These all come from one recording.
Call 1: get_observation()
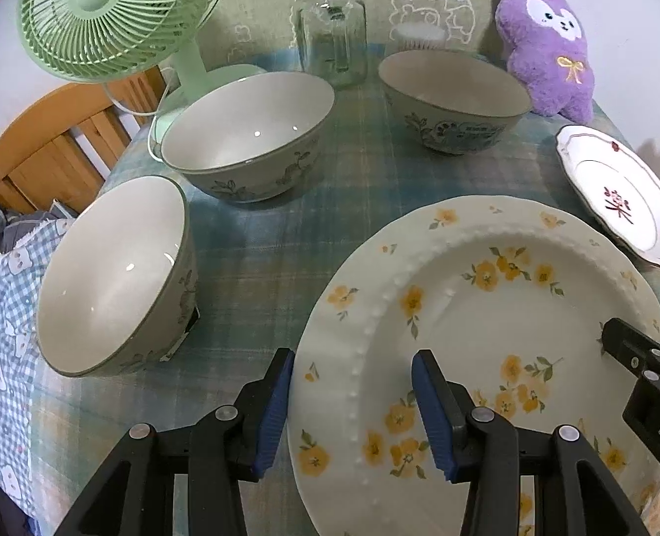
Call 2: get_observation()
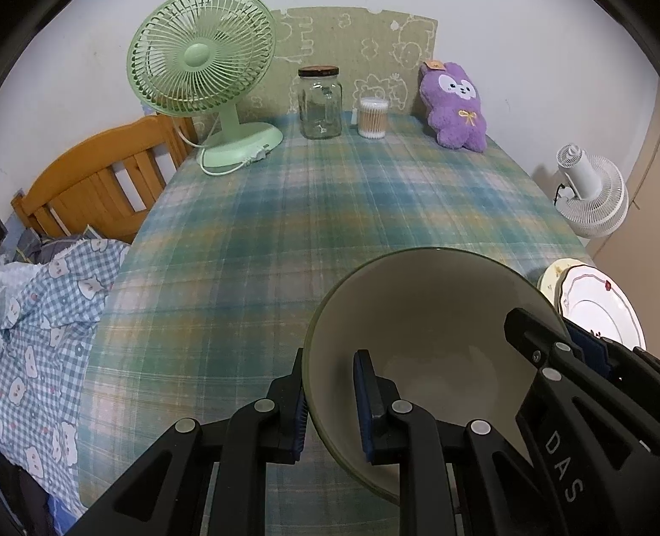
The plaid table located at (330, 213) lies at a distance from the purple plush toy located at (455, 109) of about 360 millimeters.
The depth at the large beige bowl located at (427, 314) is 137 millimeters.
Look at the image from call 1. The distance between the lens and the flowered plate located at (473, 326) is 131 millimeters.
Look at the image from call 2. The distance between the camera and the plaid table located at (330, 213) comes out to 308 millimeters.
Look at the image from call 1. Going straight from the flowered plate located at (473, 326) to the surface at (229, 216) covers 190 millimeters.
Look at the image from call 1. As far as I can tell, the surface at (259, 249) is 208 millimeters from the camera.
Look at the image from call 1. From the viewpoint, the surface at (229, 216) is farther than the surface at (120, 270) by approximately 55 millimeters.
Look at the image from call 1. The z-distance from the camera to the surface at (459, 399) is 77 millimeters.
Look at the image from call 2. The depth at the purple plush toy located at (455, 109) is 399 millimeters.
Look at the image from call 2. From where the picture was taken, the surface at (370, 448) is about 61 millimeters away.
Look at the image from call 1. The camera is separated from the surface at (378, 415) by 105 millimeters.
